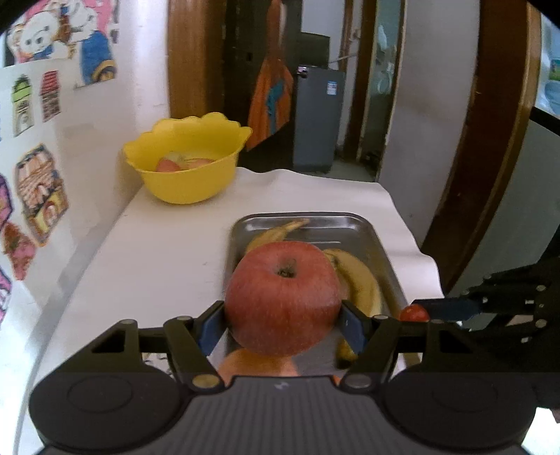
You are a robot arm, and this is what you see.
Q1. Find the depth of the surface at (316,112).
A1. 1677 mm

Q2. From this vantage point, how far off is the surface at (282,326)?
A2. 119 mm

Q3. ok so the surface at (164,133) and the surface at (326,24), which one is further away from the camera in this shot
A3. The surface at (326,24)

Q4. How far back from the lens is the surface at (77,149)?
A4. 251 mm

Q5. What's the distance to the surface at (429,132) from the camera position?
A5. 1016 mm

